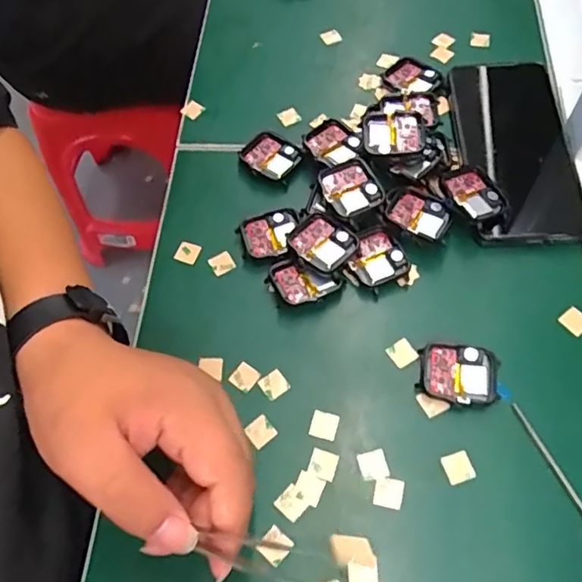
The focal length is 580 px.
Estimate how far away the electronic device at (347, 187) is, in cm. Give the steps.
Edges: (325, 199), (376, 177)
Physical size ≈ 3.8 cm
Size in the image = √((376 − 325)² + (199 − 177)²) = 56 px
Distance from the camera = focal length × physical size / size in the image = 580 × 3.8 / 56 = 39.4 cm
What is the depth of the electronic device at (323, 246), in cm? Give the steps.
Edges: (301, 222), (345, 262)
Physical size ≈ 4.1 cm
Size in the image = √((345 − 301)² + (262 − 222)²) = 59 px
Distance from the camera = focal length × physical size / size in the image = 580 × 4.1 / 59 = 40.3 cm
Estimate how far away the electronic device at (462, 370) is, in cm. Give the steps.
Edges: (416, 384), (497, 384)
Physical size ≈ 4.9 cm
Size in the image = 497 − 416 = 81 px
Distance from the camera = focal length × physical size / size in the image = 580 × 4.9 / 81 = 35.1 cm
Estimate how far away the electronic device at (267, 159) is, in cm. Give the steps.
Edges: (246, 144), (294, 169)
Physical size ≈ 4.1 cm
Size in the image = √((294 − 246)² + (169 − 144)²) = 54 px
Distance from the camera = focal length × physical size / size in the image = 580 × 4.1 / 54 = 44.0 cm
